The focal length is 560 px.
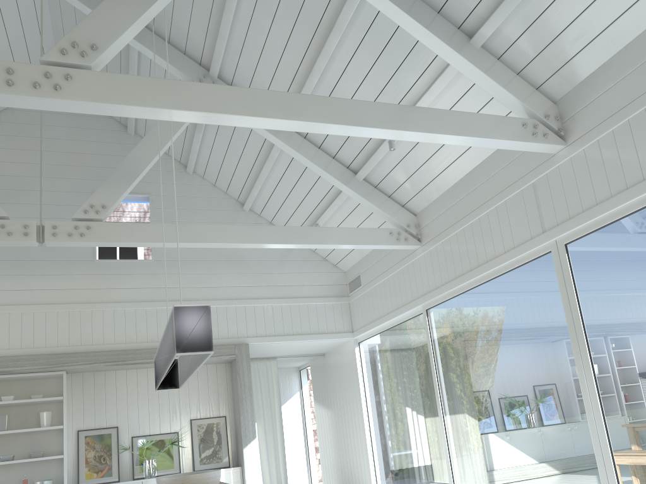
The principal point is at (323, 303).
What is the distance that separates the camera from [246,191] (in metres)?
8.04

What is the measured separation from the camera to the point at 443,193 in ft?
19.8

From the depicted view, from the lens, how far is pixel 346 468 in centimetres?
887

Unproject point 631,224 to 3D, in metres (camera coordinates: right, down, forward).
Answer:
(2.17, -0.56, 3.91)

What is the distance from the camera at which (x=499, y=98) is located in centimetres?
442

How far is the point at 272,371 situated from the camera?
365 inches

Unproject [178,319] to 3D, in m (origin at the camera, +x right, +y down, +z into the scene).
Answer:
(-0.79, 0.09, 3.04)

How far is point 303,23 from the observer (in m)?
5.02

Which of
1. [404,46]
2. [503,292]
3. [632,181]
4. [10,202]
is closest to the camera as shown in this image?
[632,181]

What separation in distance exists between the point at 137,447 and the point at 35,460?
1.21 m

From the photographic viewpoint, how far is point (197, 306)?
3092mm

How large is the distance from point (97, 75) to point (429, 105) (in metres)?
3.02

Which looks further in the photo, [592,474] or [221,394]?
[221,394]

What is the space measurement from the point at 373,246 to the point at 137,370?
3.73 metres

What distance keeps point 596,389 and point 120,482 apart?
5635 mm

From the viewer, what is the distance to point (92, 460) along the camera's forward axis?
7138mm

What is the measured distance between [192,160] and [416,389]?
4.41m

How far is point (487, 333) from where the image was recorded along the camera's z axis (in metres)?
5.46

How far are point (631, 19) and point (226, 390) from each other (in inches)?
248

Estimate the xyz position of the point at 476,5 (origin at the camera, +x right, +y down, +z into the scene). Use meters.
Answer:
(1.17, -2.26, 4.22)

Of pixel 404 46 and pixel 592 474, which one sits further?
pixel 404 46

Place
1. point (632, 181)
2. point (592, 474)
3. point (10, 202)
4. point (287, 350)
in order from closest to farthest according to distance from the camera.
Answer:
point (632, 181)
point (592, 474)
point (10, 202)
point (287, 350)

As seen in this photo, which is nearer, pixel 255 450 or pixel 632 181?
pixel 632 181
